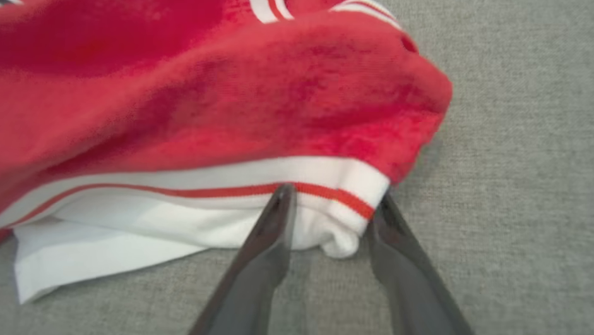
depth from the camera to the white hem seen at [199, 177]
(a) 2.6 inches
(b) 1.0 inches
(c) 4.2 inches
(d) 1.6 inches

c

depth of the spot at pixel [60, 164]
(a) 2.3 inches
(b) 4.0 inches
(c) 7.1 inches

b

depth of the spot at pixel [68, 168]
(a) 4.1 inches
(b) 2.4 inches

a

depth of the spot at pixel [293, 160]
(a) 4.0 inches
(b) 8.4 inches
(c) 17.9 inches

a

